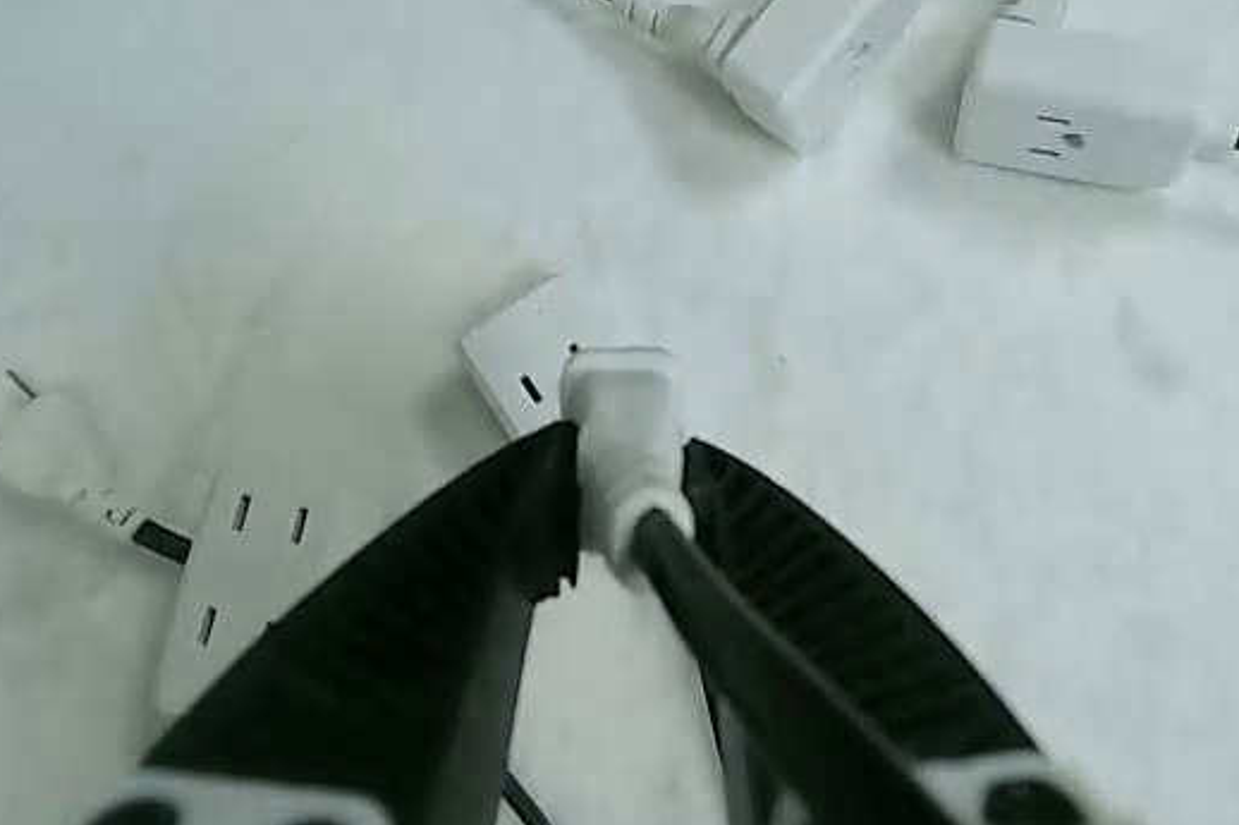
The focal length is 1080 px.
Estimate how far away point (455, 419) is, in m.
0.243
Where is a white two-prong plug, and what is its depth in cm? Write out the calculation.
Position in the image: (618, 429)
Edges: (580, 465), (683, 454)
Size in the image = sqrt((683 - 580)**2 + (465 - 454)**2) = 104 px
True size ~ 1.2 cm
Distance = focal length * true size / size in the image = 1080 * 1.2 / 104 = 12.5 cm
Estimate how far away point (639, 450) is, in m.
0.125
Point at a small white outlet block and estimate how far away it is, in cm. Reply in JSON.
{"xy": [515, 362], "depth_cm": 22.4}
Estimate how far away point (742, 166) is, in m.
0.260
